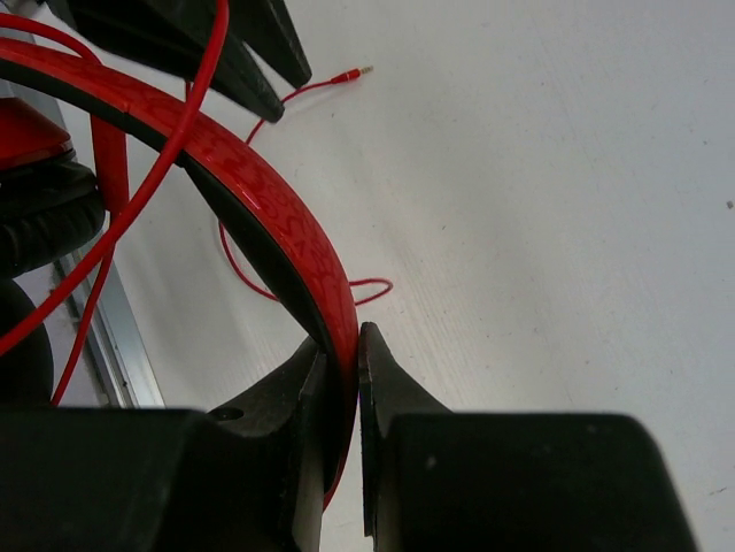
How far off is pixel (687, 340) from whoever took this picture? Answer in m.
0.358 m
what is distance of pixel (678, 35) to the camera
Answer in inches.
15.1 in
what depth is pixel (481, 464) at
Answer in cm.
3.3 cm
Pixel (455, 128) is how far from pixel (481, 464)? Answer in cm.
36.7 cm
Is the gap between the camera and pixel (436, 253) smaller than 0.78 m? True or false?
true
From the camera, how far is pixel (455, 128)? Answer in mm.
367 mm
